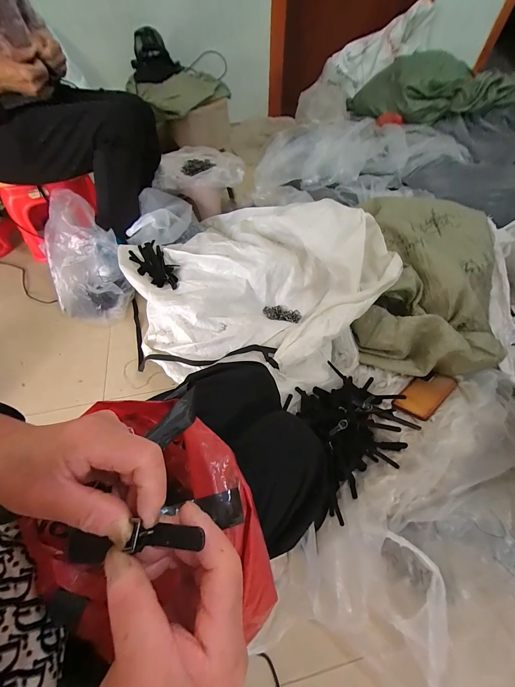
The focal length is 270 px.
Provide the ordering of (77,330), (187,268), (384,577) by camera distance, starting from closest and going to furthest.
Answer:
(384,577), (187,268), (77,330)

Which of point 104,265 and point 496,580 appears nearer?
point 496,580

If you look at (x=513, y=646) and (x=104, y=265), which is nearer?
(x=513, y=646)

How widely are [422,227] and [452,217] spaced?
0.242 ft

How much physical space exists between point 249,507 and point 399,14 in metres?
2.359

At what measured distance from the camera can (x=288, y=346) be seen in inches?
24.93

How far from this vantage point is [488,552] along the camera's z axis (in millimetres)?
475

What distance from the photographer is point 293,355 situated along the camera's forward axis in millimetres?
628

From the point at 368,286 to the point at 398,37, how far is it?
178.1cm

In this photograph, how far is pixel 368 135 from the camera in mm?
1121

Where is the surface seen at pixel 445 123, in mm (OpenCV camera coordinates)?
(932, -1086, 1345)

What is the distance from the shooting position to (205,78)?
1.283 metres

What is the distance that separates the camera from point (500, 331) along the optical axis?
69.9cm

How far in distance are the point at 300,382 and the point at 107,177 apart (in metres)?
0.915

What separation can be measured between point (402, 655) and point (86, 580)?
1.899 feet

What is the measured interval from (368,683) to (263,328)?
683 millimetres

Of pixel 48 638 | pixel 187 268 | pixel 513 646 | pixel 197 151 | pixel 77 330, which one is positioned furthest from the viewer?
pixel 197 151

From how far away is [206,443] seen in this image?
0.246 m

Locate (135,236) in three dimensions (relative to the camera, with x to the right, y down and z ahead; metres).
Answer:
(-0.409, -0.358, 0.912)

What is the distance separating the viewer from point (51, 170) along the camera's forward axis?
0.869m

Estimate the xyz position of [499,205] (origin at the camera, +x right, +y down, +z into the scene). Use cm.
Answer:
(87.0, -49.6, 97.8)

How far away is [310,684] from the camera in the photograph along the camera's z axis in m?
0.471

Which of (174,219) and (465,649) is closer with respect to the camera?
(465,649)
